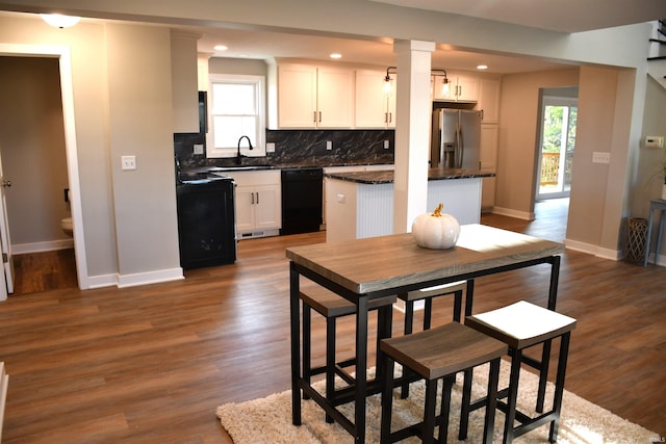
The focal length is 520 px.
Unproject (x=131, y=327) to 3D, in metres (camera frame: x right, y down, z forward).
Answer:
(-1.45, 0.76, 3.74)

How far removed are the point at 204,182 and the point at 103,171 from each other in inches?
36.2

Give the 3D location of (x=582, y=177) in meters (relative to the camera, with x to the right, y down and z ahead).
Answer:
(2.89, -0.52, 6.02)

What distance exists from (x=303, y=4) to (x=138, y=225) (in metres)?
2.46

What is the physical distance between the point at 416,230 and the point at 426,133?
1.65 m

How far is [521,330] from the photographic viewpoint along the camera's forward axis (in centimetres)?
221

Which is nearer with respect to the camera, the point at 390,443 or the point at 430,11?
the point at 390,443

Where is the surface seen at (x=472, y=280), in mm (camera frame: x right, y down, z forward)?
(774, 322, 2873)

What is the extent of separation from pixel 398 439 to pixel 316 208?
4.93 meters

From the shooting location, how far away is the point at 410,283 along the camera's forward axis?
208 cm

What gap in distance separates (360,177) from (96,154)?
7.81 ft

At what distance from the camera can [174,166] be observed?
4.66m

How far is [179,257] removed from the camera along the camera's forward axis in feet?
16.1

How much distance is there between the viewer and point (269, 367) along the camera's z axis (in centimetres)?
314

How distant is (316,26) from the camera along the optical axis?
10.8ft

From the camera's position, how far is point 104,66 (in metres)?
4.30

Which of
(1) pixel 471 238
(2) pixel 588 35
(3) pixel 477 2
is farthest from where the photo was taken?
(2) pixel 588 35

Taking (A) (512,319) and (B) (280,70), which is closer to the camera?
(A) (512,319)

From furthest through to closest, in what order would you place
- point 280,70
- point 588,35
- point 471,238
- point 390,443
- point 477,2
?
1. point 280,70
2. point 588,35
3. point 477,2
4. point 471,238
5. point 390,443

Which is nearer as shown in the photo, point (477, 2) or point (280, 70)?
point (477, 2)

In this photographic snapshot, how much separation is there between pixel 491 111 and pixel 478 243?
632 cm

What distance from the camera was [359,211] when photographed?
4945mm

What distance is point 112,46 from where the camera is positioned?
423 centimetres
